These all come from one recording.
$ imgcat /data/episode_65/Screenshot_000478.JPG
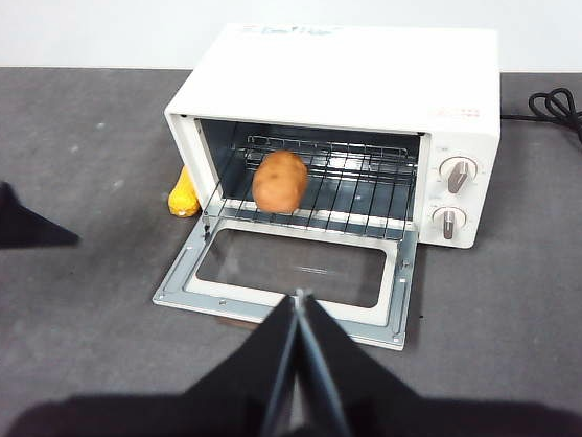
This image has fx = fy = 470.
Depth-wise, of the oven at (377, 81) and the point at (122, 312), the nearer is the oven at (377, 81).
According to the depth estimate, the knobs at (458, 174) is 477 mm from the camera.
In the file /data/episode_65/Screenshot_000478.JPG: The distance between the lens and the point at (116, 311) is 601 mm.
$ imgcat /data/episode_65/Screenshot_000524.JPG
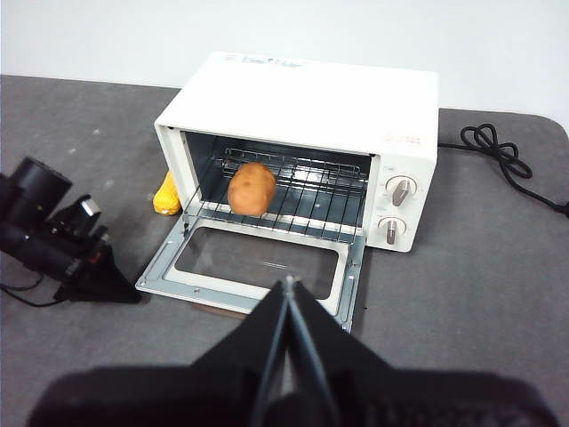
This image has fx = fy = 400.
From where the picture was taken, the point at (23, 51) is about 979 mm away.
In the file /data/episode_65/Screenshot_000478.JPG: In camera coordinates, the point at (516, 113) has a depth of 772 mm.
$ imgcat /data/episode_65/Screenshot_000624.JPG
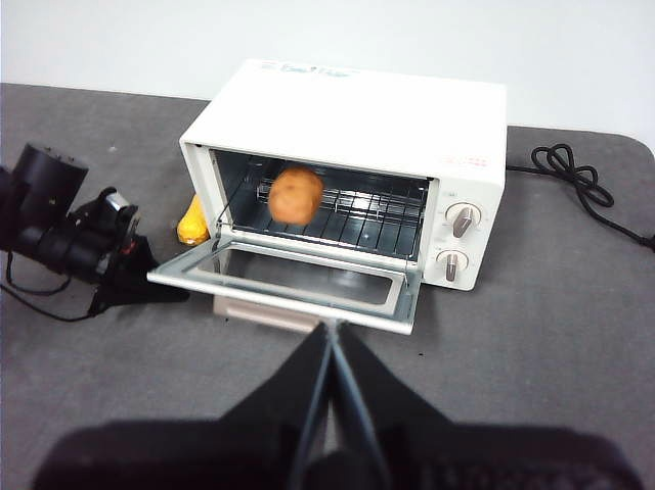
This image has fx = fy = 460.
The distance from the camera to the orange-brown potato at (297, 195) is 544 mm.
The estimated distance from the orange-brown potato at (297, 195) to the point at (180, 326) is 226 mm.
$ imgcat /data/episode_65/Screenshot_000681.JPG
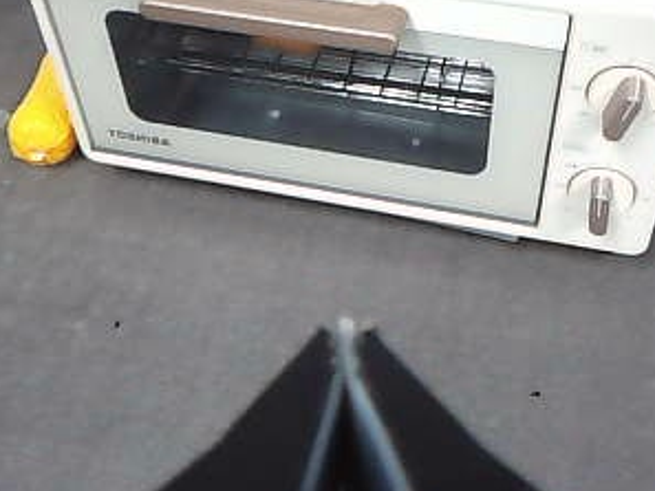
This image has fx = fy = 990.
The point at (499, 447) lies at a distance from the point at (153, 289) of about 227 mm.
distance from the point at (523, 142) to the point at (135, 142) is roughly 246 mm
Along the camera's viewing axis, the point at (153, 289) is 615 mm out.
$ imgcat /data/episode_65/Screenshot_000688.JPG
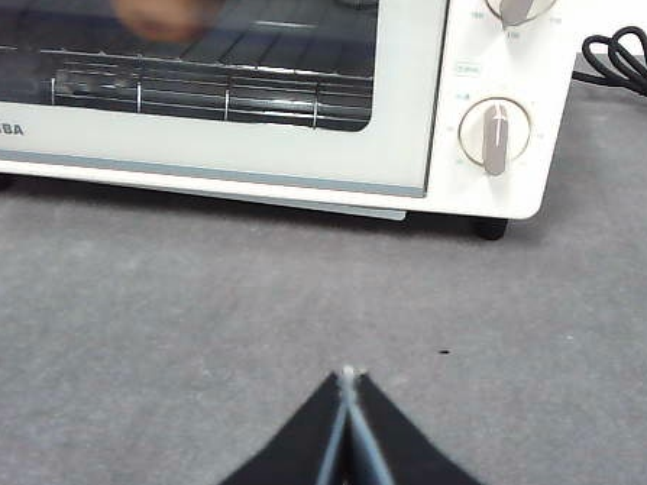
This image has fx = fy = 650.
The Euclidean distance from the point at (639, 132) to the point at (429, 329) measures 344 mm.
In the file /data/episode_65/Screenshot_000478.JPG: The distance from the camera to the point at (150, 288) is 620 mm.
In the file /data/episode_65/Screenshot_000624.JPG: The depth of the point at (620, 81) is 786 mm.
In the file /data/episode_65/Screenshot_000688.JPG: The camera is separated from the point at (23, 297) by 336 mm.
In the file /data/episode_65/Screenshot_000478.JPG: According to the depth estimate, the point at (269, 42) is 605 mm from the camera.
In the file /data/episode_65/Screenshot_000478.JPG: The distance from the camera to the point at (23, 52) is 1044 mm.
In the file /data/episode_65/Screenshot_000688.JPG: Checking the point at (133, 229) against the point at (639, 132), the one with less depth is the point at (133, 229).
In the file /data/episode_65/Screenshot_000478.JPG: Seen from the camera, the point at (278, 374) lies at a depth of 87 mm.
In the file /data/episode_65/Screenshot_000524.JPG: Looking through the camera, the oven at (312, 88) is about 568 mm away.
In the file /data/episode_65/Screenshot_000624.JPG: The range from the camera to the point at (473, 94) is 574 mm.
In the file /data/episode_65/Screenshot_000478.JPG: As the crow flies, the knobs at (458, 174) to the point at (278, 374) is 434 mm.
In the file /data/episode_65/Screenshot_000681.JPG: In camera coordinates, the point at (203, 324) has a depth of 598 mm.
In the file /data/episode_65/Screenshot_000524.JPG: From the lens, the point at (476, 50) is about 781 mm away.
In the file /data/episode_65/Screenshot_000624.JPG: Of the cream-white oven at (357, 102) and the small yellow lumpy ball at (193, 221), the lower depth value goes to the cream-white oven.
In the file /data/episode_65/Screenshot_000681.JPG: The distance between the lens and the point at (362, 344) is 125 mm.
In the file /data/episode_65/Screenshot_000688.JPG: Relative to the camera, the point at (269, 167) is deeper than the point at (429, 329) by 49 mm.
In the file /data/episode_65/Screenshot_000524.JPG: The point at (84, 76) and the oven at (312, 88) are 713 mm apart.
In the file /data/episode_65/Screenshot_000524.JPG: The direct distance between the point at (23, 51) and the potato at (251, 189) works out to 832 mm.
